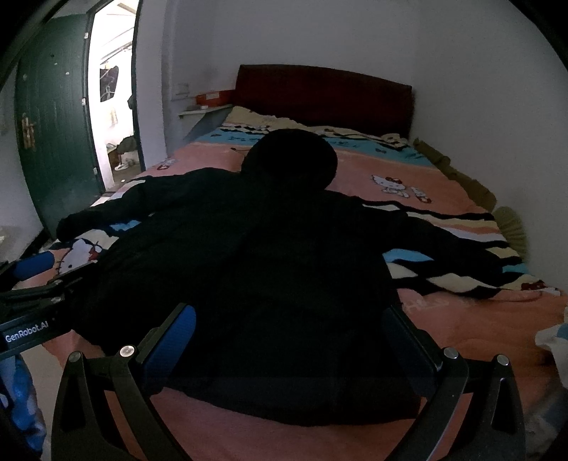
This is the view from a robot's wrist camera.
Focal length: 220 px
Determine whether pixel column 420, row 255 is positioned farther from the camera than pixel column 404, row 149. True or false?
False.
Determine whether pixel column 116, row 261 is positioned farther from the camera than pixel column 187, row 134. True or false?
False.
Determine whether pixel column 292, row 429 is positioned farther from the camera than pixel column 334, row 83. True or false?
False.
